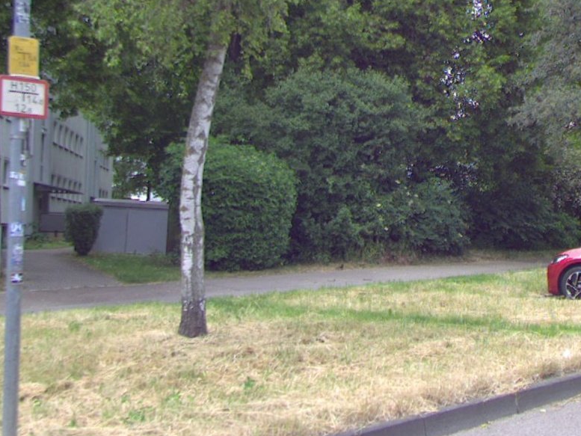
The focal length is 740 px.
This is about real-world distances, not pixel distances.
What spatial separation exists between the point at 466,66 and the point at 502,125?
1.97 m

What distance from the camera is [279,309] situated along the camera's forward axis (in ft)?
32.6

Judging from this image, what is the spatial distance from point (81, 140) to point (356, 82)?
92.9ft

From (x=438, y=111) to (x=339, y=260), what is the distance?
5.81m

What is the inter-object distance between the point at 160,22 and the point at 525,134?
16.8m

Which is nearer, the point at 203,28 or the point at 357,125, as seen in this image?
the point at 203,28

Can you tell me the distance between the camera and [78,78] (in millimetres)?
13354

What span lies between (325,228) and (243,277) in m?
3.95

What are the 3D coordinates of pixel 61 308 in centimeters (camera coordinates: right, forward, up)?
(-320, 1072, -122)

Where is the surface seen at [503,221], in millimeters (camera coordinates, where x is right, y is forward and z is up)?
(6868, 23449, -119)

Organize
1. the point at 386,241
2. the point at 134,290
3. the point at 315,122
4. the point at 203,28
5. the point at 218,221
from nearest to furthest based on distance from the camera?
the point at 203,28 < the point at 134,290 < the point at 218,221 < the point at 315,122 < the point at 386,241

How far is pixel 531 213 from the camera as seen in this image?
78.2 ft

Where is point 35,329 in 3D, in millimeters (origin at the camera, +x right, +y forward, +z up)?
(-2811, 8489, -1188)

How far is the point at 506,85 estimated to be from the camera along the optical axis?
21827 mm

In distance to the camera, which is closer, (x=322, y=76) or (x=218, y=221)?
(x=218, y=221)

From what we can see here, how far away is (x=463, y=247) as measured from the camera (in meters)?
22.3

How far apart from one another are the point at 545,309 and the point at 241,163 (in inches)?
362

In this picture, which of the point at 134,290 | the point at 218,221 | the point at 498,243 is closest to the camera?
the point at 134,290

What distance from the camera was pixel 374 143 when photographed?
786 inches

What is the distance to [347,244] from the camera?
19503mm

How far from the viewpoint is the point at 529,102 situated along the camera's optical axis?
18660 millimetres

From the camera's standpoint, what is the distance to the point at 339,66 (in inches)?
795

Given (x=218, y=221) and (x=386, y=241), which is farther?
(x=386, y=241)
